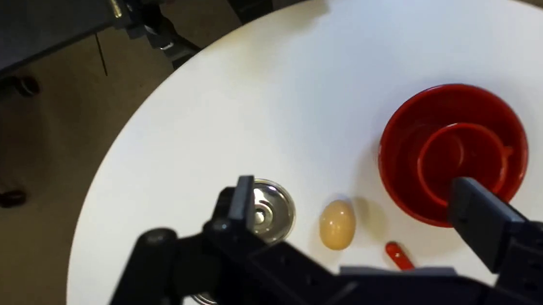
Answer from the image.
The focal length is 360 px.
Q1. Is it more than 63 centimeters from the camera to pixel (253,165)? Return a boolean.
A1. False

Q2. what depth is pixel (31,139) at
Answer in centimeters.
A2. Around 131.0 centimeters

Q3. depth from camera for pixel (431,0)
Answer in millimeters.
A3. Around 417 millimeters

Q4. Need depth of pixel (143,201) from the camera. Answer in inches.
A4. Around 19.5 inches

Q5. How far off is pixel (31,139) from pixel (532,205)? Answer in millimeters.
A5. Around 1478 millimeters

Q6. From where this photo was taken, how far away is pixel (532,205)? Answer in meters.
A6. Around 0.428 meters

